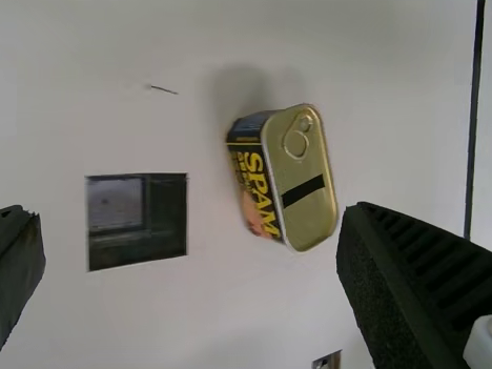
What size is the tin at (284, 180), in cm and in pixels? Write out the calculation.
True size ≈ 9.7 cm
Endpoints: (269, 111), (300, 250)
Size in the image = √((300 - 269)² + (250 - 111)²) = 142 px
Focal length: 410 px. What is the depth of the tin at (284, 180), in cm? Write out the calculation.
Depth = focal length · true size / size in the image = 410 · 9.7 / 142 = 28.0 cm
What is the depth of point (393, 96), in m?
0.385
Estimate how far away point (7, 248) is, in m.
0.093
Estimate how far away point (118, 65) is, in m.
0.254
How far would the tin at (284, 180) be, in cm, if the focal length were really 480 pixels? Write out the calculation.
Depth = focal length · true size / size in the image = 480 · 9.7 / 142 = 32.8 cm
